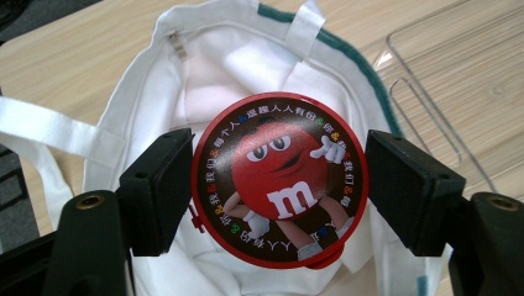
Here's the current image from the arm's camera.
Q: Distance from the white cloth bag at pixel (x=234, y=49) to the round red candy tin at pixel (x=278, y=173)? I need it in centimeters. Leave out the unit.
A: 19.8
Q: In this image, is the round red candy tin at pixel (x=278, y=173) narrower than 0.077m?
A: yes
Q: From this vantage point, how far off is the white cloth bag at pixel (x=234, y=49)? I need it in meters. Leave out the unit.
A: 0.256
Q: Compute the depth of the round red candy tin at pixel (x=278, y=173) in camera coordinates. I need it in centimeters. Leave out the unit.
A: 9.0
